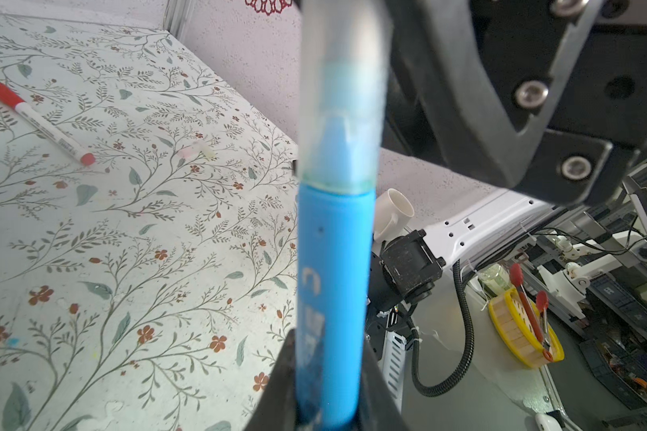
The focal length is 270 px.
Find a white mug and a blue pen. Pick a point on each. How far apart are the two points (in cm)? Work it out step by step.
White mug: at (394, 210), depth ≈ 58.3 cm
Blue pen: at (346, 29), depth ≈ 4.1 cm
Offset across the image ≈ 15.6 cm
Depth offset = 58.3 - 4.1 = 54.2 cm
Total distance = sqrt(offset across the image^2 + depth offset^2) = sqrt(15.6^2 + 54.2^2) = 56.4 cm
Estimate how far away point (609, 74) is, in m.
0.084
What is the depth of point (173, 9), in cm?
71.6
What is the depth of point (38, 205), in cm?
29.4
